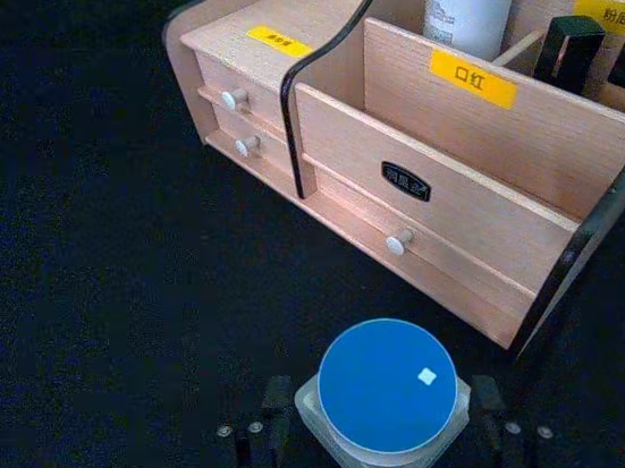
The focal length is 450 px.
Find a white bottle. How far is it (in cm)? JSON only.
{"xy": [467, 7], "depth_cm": 22.3}
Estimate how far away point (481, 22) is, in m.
0.228
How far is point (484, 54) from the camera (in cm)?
24.3
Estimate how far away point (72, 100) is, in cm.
39.6
